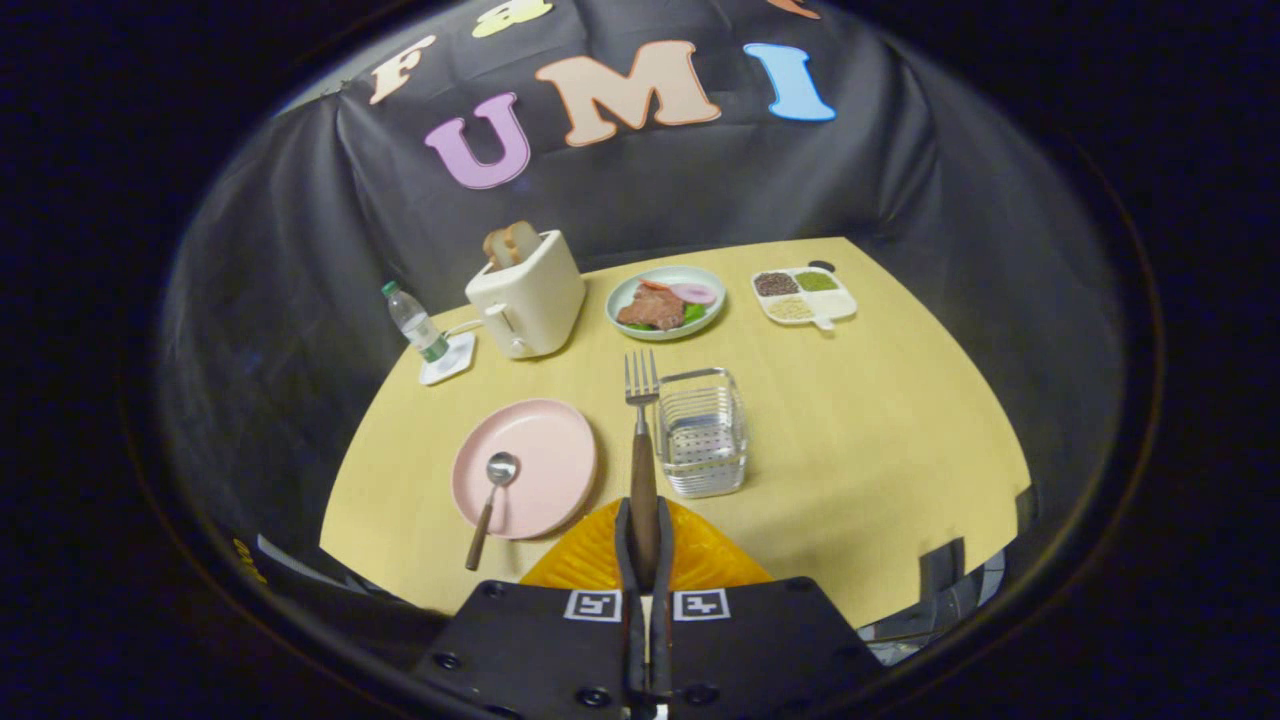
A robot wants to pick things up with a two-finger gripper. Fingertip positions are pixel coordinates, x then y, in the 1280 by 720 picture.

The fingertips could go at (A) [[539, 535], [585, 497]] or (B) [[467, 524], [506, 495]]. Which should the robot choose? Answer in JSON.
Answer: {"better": "B", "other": "too_narrow"}

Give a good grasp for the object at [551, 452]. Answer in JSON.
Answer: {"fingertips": [[462, 520], [508, 490]]}

